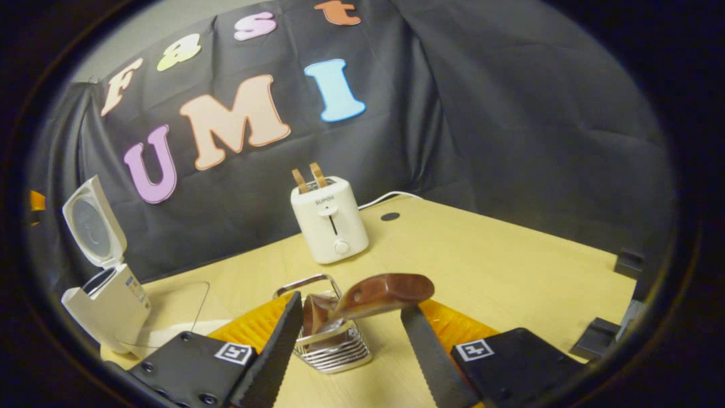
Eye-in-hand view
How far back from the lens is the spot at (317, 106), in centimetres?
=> 67.9
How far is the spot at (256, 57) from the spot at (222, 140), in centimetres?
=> 41.0
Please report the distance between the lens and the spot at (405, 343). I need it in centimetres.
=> 18.9
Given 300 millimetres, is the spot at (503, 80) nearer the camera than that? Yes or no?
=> No
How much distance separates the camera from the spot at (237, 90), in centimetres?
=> 57.3
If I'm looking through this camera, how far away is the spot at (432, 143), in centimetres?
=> 78.6
